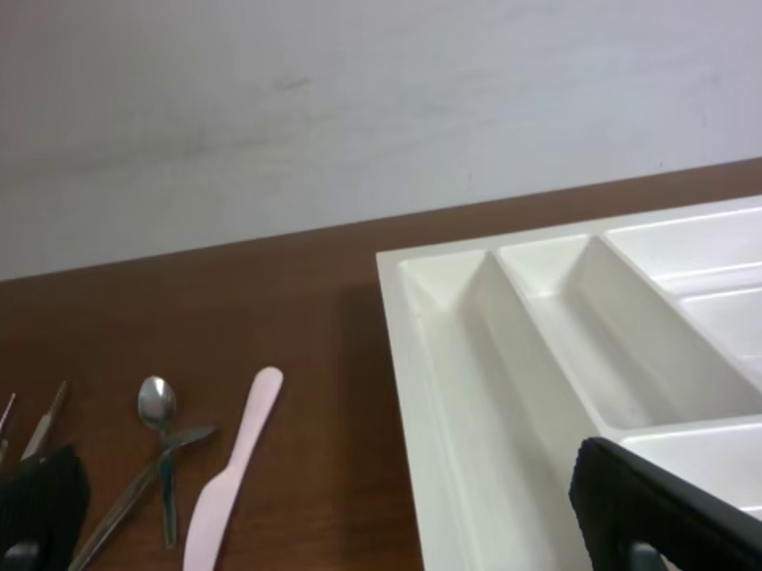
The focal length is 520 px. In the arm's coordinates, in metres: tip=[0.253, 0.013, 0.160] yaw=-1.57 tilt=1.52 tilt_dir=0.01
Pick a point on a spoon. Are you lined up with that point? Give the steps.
Spoon: pixel (157, 398)
Going straight down, the gripper lands: below the image
Gap right in the image ≈ -0.152 m
Gap up in the image ≈ 0.216 m
Image right, in the arm's axes = (cos(yaw), sin(yaw)) = (cos(-1.57), sin(-1.57)) = (0.001, -1.000)
Image up, in the arm's axes = (-sin(yaw), cos(yaw)) = (1.000, 0.001)
Move = gap right × image right + gap up × image up = -0.152 × (0.001, -1.000) + 0.216 × (1.000, 0.001) = (0.216, 0.152) m
Goal = tip + move = (0.253, 0.013) + (0.216, 0.152) = (0.469, 0.165) m
Distance to move = √(0.216² + 0.152²) = 0.264 m
Lined up (within 0.02 m)? 0.264 ≥ 0.02, so no
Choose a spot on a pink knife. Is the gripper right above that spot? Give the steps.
Pink knife: pixel (216, 498)
Going straight down, the gripper lands: below the image
Gap right in the image ≈ -0.098 m
Gap up in the image ≈ 0.139 m
Image right, in the arm's axes = (cos(yaw), sin(yaw)) = (cos(-1.57), sin(-1.57)) = (0.001, -1.000)
Image up, in the arm's axes = (-sin(yaw), cos(yaw)) = (1.000, 0.001)
Move = gap right × image right + gap up × image up = -0.098 × (0.001, -1.000) + 0.139 × (1.000, 0.001) = (0.139, 0.098) m
Goal = tip + move = (0.253, 0.013) + (0.139, 0.098) = (0.392, 0.111) m
Distance to move = √(0.139² + 0.098²) = 0.170 m
Lined up (within 0.02 m)? 0.170 ≥ 0.02, so no
